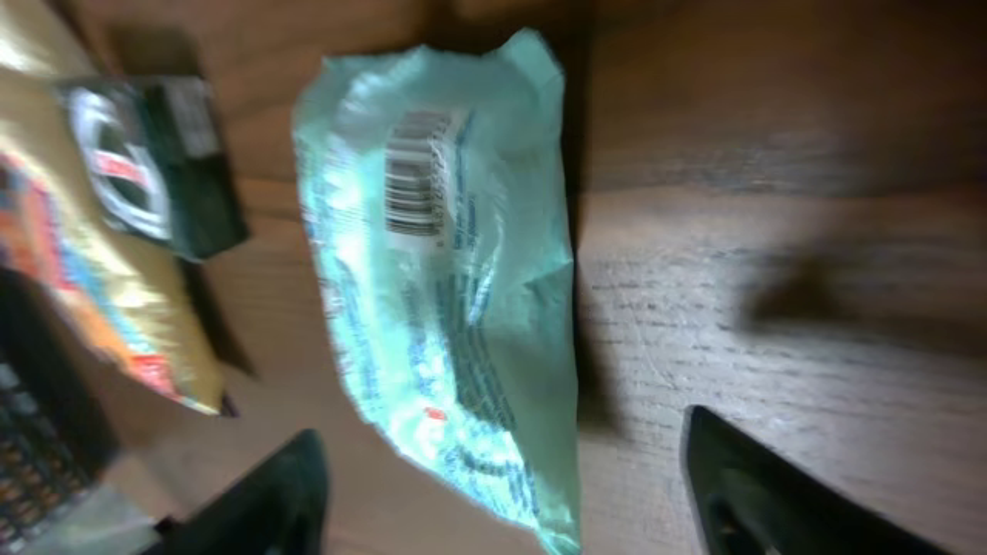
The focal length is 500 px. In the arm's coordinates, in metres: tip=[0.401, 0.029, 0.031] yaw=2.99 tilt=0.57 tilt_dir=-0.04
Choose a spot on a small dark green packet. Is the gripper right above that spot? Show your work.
Small dark green packet: at (142, 125)
Where the gripper would land: (513, 427)
Offset right in the image ≈ -0.147 m
Offset up in the image ≈ 0.042 m
Image right, in the arm's axes = (cos(yaw), sin(yaw)) = (cos(2.99), sin(2.99)) = (-0.989, 0.151)
Image up, in the arm's axes = (-sin(yaw), cos(yaw)) = (-0.151, -0.989)
Move = offset right * image right + offset up * image up = -0.147 * (-0.989, 0.151) + 0.042 * (-0.151, -0.989) = (0.139, -0.064) m
Target = tip + move = (0.401, 0.029) + (0.139, -0.064) = (0.540, -0.035) m
Length of the move = sqrt(0.139^2 + (-0.064)^2) = 0.153 m
Lined up (within 0.02 m)? 0.153 >= 0.02, so no
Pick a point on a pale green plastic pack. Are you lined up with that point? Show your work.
Pale green plastic pack: at (434, 191)
Where the gripper would land: (513, 427)
Offset right in the image ≈ -0.018 m
Offset up in the image ≈ 0.047 m
Image right, in the arm's axes = (cos(yaw), sin(yaw)) = (cos(2.99), sin(2.99)) = (-0.989, 0.151)
Image up, in the arm's axes = (-sin(yaw), cos(yaw)) = (-0.151, -0.989)
Move = offset right * image right + offset up * image up = -0.018 * (-0.989, 0.151) + 0.047 * (-0.151, -0.989) = (0.011, -0.049) m
Target = tip + move = (0.401, 0.029) + (0.011, -0.049) = (0.412, -0.020) m
Length of the move = sqrt(0.011^2 + (-0.049)^2) = 0.050 m
Lined up (within 0.02 m)? 0.050 >= 0.02, so no
